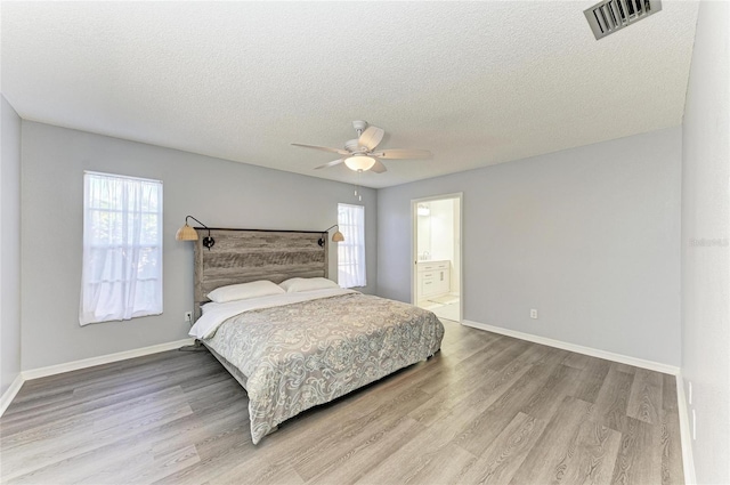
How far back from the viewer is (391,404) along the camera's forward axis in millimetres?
2418

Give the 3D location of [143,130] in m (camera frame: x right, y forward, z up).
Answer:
(-2.27, 3.00, 1.15)

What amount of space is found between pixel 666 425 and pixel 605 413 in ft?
1.15

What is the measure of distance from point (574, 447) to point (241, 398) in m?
2.48

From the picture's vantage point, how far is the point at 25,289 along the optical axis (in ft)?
9.13

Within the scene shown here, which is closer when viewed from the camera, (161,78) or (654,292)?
(161,78)

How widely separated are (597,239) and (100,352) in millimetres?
5653

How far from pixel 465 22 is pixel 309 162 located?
2.92 meters

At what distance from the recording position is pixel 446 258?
755 cm

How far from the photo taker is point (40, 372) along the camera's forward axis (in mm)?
2822

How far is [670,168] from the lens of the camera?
2.93 metres

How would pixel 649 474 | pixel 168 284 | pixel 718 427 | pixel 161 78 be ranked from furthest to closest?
pixel 168 284, pixel 161 78, pixel 649 474, pixel 718 427

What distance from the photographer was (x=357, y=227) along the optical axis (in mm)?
5750

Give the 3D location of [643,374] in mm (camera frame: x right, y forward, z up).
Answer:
(2755, 2891, -1307)

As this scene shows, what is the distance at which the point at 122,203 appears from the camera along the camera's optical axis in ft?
10.7

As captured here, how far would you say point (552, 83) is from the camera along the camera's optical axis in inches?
84.3

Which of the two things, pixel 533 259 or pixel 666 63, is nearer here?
pixel 666 63

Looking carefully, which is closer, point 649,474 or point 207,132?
point 649,474

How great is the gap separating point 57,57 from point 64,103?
82cm

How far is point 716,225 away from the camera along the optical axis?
115 cm

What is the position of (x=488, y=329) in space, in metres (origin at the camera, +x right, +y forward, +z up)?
(1.83, 4.32, -1.28)

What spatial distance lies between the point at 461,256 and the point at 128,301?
14.5ft

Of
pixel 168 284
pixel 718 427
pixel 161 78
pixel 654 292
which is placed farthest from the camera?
pixel 168 284
